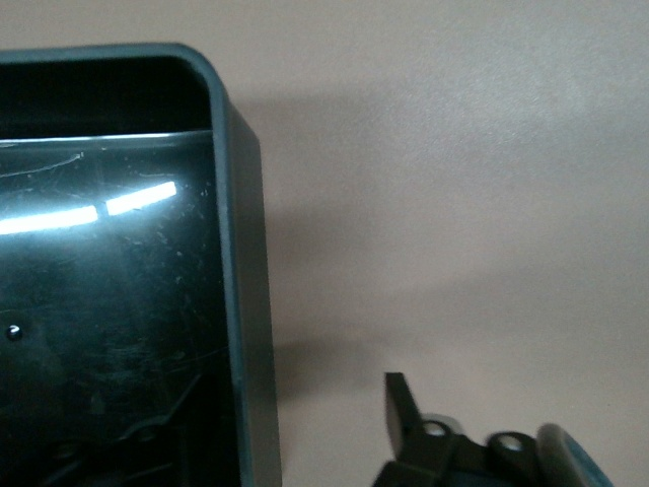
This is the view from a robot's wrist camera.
Which is the more distant of the wall at (244, 305) and the surface at (86, 51)?
Answer: The wall at (244, 305).
Say whether the surface at (611, 100) is located less than 300 millimetres from the camera that shot this. Reply YES or NO.
Answer: YES.
Work out how far the surface at (549, 301) is from the wall at (244, 305).
Answer: Approx. 169 millimetres.
Where along the depth axis is the surface at (375, 220), counting from the camera?
Answer: Approx. 203 millimetres.
Please estimate how far the surface at (555, 387) lies from the surface at (375, 220).
Answer: Approx. 138 millimetres.
